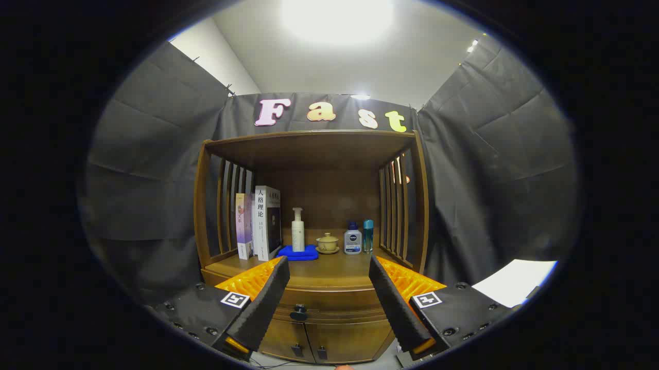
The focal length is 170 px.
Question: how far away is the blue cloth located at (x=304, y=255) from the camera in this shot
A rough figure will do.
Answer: 49 cm

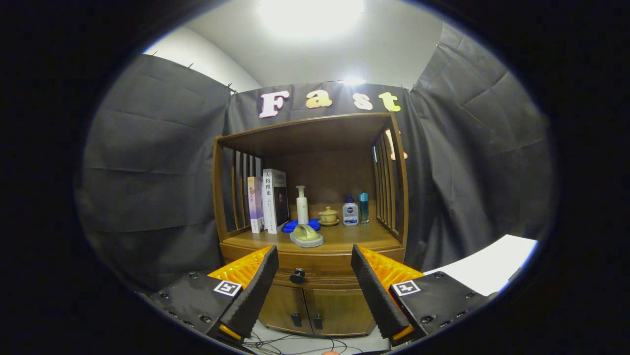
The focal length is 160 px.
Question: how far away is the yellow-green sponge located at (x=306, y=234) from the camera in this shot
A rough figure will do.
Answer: 41 cm

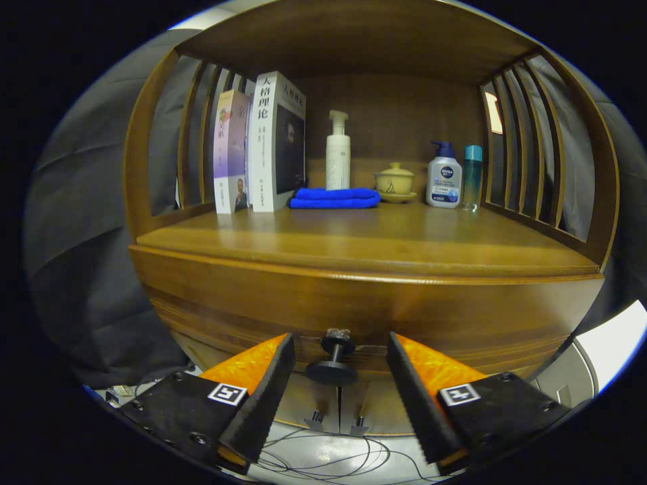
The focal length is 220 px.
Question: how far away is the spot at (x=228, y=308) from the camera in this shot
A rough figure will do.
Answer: 17 cm

